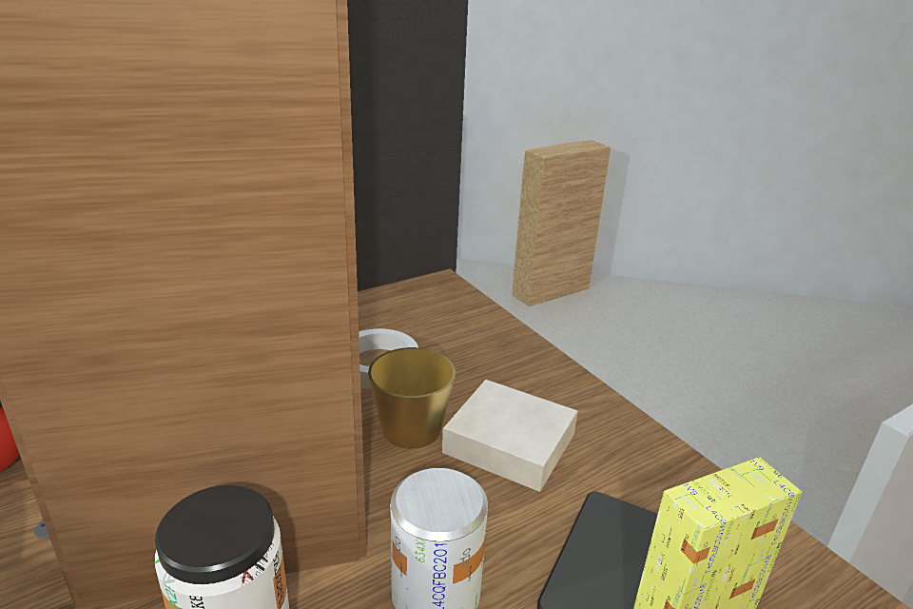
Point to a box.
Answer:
[510,434]

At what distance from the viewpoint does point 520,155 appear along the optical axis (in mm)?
2997

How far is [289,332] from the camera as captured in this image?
0.468m

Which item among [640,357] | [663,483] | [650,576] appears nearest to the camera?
[650,576]

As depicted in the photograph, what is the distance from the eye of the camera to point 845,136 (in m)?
2.744

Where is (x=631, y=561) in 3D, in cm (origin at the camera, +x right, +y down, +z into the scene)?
(15.4, 22.6, 59.6)

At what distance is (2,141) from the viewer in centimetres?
36.7

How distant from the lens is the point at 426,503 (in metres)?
0.509

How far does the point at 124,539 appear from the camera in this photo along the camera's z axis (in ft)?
1.701

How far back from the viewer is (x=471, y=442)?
2.271 ft

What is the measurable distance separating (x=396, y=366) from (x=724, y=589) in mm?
399

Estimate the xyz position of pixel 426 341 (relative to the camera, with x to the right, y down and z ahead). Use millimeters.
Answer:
(-40, 49, 911)

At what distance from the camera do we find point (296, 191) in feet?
1.382

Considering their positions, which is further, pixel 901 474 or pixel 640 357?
pixel 640 357

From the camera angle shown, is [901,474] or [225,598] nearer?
[225,598]

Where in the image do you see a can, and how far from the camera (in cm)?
(437, 540), 48.4 cm

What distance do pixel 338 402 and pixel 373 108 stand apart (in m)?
0.522

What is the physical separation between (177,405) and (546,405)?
399 mm

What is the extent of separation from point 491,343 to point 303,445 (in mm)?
429
